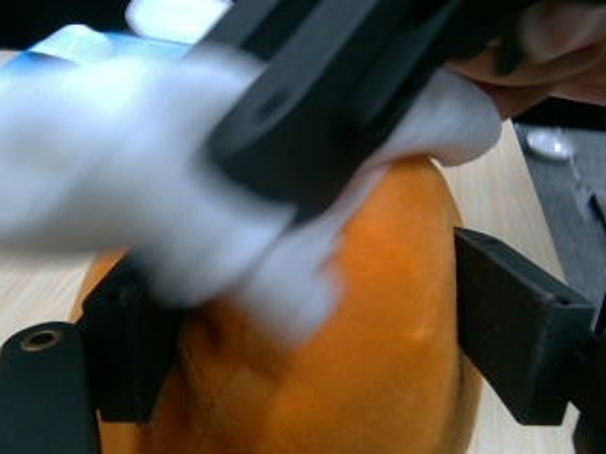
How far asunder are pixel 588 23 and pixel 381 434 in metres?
0.09

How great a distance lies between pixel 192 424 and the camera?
0.08 m

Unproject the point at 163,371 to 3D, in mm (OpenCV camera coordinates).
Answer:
(-27, 28, 76)

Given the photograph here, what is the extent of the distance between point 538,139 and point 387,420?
1.62m

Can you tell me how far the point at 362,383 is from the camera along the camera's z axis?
0.246 feet

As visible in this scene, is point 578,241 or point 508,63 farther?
point 578,241

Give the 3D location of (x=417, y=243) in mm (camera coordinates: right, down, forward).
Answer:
(22, 3, 80)

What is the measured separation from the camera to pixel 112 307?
6.2 cm

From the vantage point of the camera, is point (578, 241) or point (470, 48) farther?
point (578, 241)

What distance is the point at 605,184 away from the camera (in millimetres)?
1305

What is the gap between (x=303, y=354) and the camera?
73mm

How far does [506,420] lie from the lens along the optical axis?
0.545 feet

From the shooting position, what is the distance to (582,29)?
0.08m

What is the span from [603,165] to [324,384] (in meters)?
1.64

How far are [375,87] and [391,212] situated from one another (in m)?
0.03

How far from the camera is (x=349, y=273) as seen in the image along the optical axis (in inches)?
2.92

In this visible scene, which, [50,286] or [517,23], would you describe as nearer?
[517,23]

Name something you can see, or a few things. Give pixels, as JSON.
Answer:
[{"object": "wipe", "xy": [112, 199]}]
